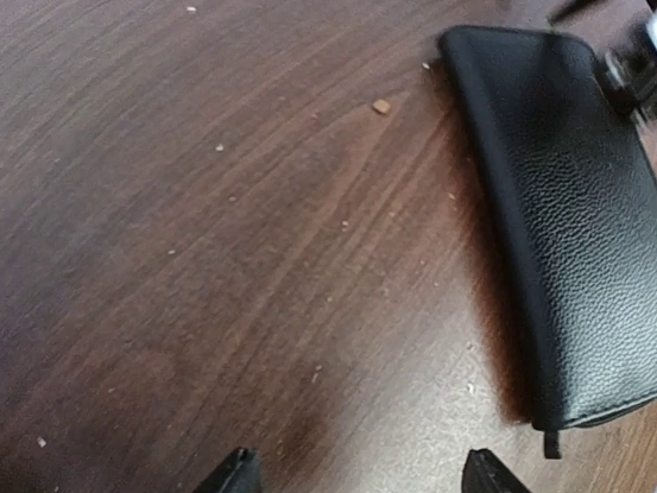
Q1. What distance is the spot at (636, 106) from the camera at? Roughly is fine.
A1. 11 centimetres

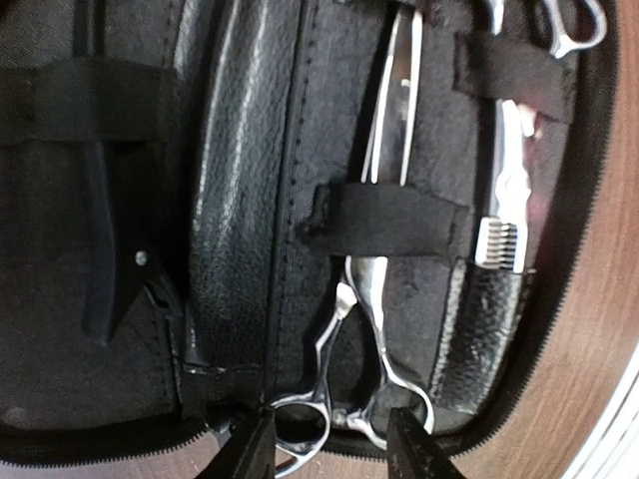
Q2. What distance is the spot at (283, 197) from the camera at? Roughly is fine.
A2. 8 centimetres

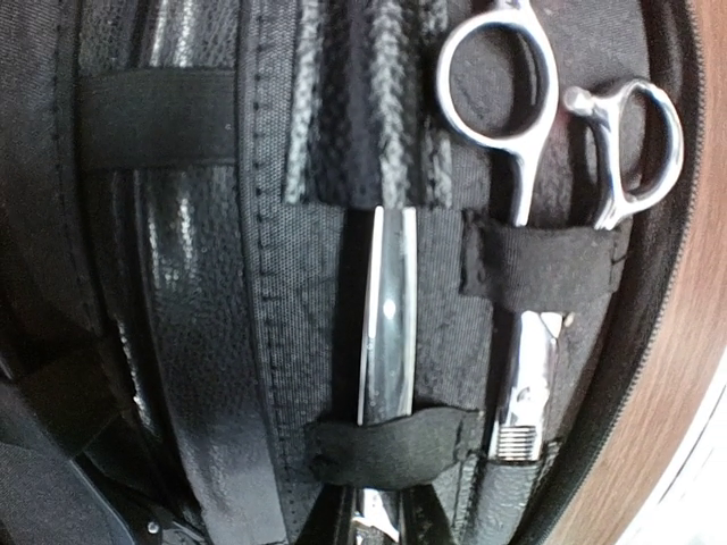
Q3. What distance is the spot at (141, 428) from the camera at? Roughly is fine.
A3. 7 centimetres

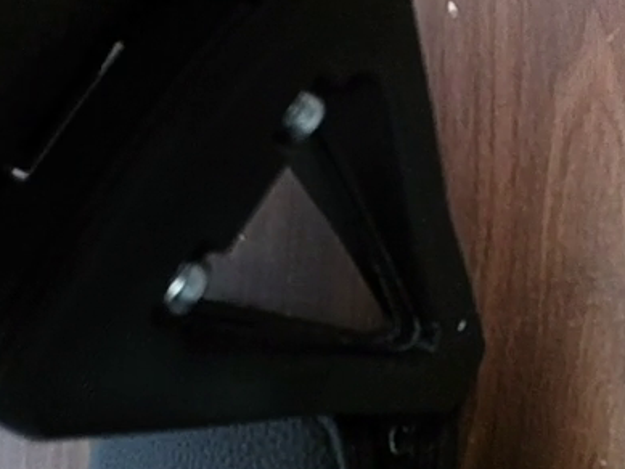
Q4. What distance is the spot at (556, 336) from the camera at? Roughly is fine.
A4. 10 centimetres

